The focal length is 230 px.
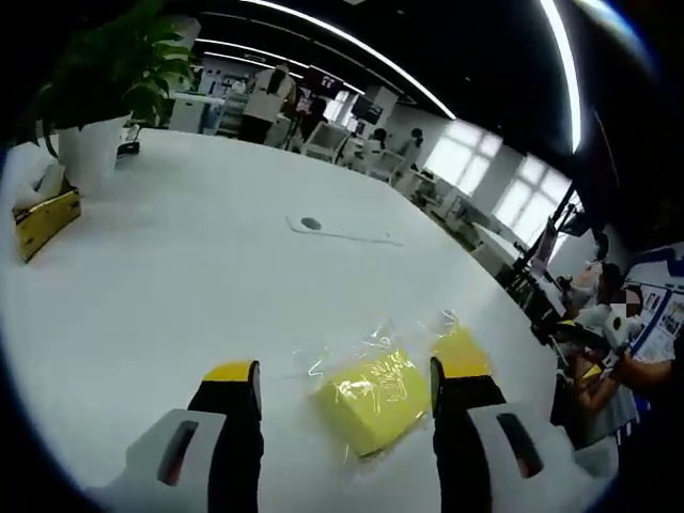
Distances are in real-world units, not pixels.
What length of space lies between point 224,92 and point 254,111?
10.288 ft

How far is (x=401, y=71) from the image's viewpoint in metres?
3.201

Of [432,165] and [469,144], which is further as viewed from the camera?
[432,165]

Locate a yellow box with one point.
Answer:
[42, 219]

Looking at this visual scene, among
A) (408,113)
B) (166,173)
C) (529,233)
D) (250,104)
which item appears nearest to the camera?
(166,173)

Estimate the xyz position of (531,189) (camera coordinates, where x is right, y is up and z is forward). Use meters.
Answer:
(3.846, 1.379, 3.359)

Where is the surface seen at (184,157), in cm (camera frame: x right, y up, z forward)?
(-40.1, 24.5, 41.6)

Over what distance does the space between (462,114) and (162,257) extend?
20.185 ft

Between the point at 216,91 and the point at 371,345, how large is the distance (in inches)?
217.43

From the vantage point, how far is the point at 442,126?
4769 millimetres

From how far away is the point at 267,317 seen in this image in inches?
8.54

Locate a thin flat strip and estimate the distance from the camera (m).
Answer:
(343, 233), 0.447 m

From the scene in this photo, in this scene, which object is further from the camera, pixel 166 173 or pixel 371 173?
pixel 371 173

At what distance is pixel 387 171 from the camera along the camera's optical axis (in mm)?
2939

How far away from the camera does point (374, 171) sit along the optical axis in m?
2.875

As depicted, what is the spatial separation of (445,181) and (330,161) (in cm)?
299.0

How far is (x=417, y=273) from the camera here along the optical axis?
0.454 m

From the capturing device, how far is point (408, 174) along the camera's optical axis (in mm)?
3807

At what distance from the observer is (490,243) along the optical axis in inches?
72.19
